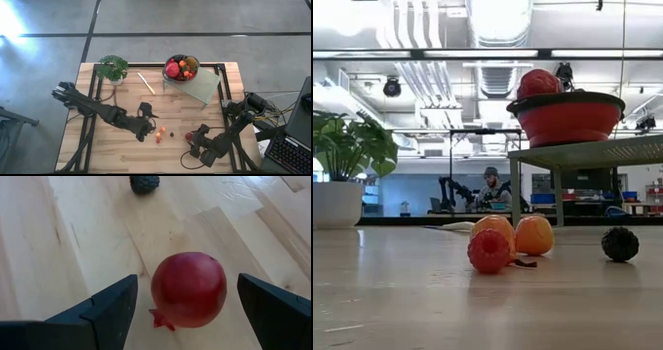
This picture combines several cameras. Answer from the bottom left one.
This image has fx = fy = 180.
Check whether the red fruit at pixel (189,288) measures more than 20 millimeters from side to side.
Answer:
yes
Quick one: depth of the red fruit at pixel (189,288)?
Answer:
98 millimeters
